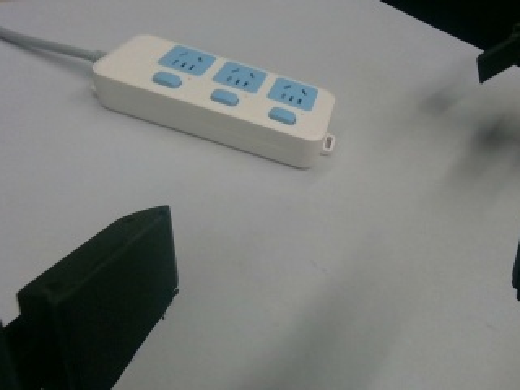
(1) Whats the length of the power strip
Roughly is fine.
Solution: 17 cm
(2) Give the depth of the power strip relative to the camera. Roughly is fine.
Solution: 24 cm
